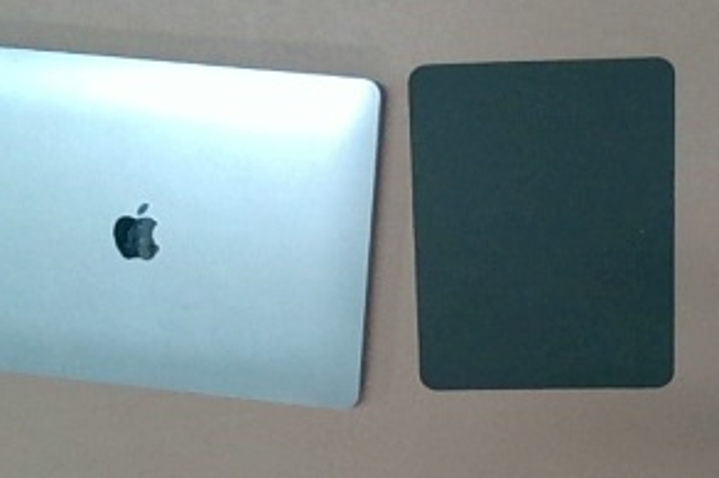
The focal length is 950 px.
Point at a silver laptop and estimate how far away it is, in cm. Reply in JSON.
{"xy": [133, 219], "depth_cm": 60.6}
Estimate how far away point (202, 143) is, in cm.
59.5
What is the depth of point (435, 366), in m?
0.620
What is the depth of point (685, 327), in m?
0.607
